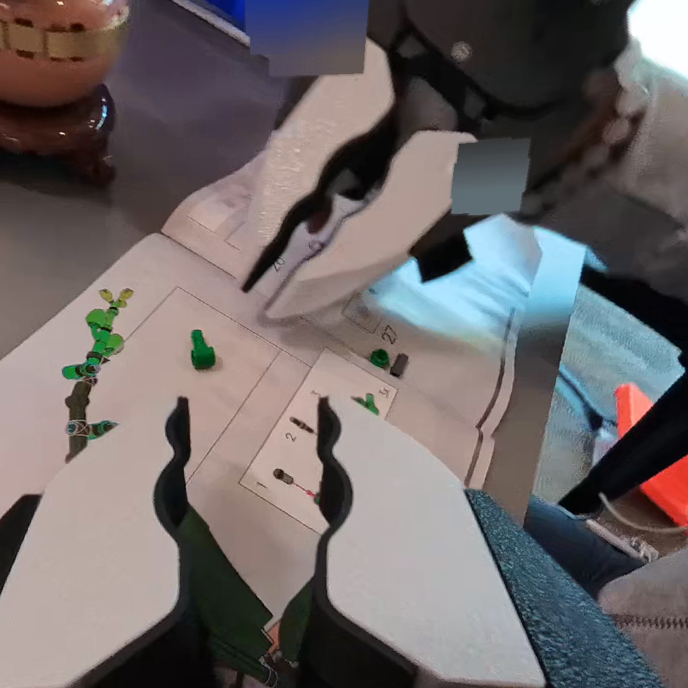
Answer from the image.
(1) I want to know how far point (236, 556) is from point (420, 223). [millimetres]
Solution: 130
(2) I want to know how far point (632, 2) is from point (291, 621). [millimetres]
Solution: 220
(3) I want to know how far point (189, 108) is from point (126, 671). [millimetres]
Solution: 320
